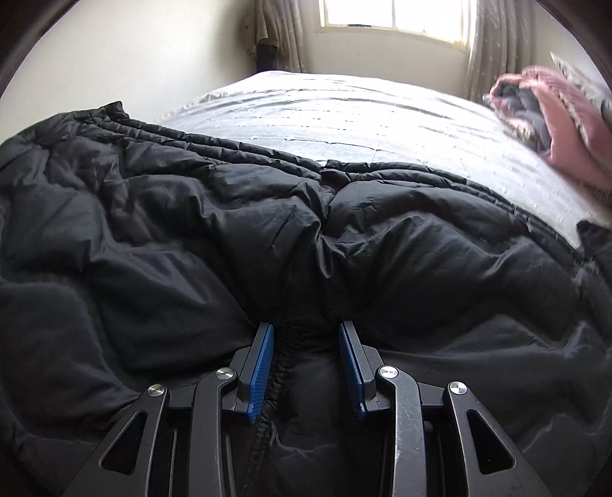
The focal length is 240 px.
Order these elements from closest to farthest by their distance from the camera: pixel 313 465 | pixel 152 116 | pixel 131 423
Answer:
1. pixel 131 423
2. pixel 313 465
3. pixel 152 116

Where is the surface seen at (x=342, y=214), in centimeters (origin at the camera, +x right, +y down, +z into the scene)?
(2.5, -3.8, 15.9)

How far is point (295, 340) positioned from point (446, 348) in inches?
3.63

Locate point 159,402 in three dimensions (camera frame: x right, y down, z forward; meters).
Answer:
(-0.051, 0.047, 0.061)

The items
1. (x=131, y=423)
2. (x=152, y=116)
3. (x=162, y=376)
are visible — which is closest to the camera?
(x=131, y=423)

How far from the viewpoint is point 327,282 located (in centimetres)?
13.4

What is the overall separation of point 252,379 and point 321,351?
5.7 centimetres

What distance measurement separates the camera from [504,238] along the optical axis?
135 mm

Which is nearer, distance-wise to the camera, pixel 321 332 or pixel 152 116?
pixel 321 332

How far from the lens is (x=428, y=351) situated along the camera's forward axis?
12.2 centimetres

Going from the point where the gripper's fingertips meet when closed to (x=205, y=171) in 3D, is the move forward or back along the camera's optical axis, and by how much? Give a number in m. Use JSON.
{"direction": "forward", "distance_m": 0.046}

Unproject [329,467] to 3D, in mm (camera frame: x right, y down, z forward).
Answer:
(11, 96, 84)

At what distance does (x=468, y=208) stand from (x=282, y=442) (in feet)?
0.65

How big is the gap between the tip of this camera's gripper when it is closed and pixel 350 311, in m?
0.03

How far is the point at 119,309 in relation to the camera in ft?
0.38

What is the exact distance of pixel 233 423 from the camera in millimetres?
68

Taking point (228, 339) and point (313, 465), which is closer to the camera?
point (313, 465)

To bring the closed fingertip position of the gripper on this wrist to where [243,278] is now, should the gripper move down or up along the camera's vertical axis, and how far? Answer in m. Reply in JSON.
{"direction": "up", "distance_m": 0.031}

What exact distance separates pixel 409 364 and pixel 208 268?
0.446ft

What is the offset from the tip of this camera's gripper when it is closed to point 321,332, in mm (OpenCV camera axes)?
(8, 1, 7)

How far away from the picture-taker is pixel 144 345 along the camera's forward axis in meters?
0.12

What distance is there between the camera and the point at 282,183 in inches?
6.72

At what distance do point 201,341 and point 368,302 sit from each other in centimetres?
10.2

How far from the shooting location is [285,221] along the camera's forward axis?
142 mm

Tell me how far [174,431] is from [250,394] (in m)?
0.03

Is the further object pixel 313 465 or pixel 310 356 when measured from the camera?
pixel 310 356

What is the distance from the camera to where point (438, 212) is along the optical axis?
0.15 metres
